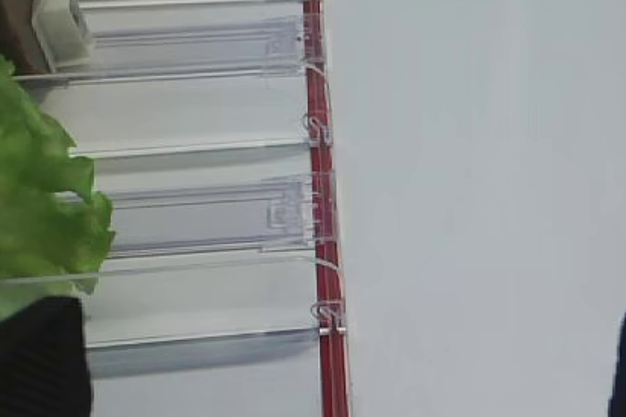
- Sideways, where's the rack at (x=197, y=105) compared to the fingertips?
1: right: 8.6 cm
2: left: 8.6 cm
- 2
- Along the gripper's forward direction, how far do the fingertips have left to the rack?
1: 40.2 cm
2: 57.4 cm
3: 19.7 cm
4: 28.1 cm
- 4
